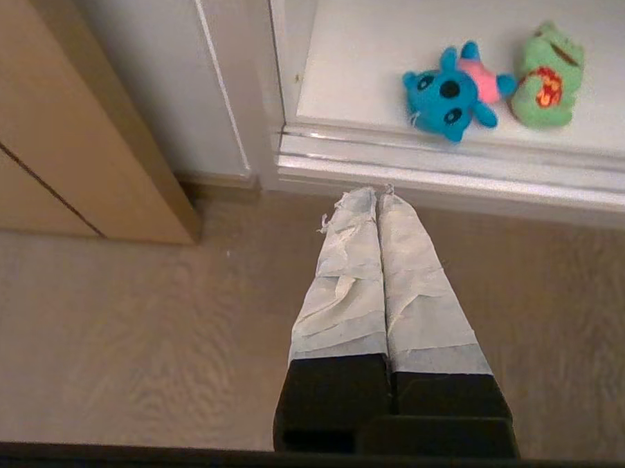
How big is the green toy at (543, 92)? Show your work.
True span ~ 16.3 cm
Edge pixels: (534, 127), (560, 32)
Span in pixels = sqrt((560 - 534)**2 + (127 - 32)**2) = 98 px
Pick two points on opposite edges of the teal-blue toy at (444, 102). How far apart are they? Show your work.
True span ~ 15.7 cm
Edge pixels: (410, 123), (493, 74)
Span in pixels = sqrt((493 - 410)**2 + (123 - 74)**2) = 96 px
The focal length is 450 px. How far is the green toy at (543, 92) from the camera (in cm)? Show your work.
Distance = focal length * true span / span in pixels = 450 * 16.3 / 98 = 74.8 cm
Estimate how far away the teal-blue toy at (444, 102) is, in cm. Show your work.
Distance = focal length * true span / span in pixels = 450 * 15.7 / 96 = 73.6 cm
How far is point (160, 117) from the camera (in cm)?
61.8
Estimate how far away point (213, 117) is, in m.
0.615
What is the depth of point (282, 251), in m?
0.735
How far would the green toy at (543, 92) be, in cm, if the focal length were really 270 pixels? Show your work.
Distance = focal length * true span / span in pixels = 270 * 16.3 / 98 = 44.9 cm
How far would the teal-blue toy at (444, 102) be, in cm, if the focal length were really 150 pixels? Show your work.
Distance = focal length * true span / span in pixels = 150 * 15.7 / 96 = 24.5 cm
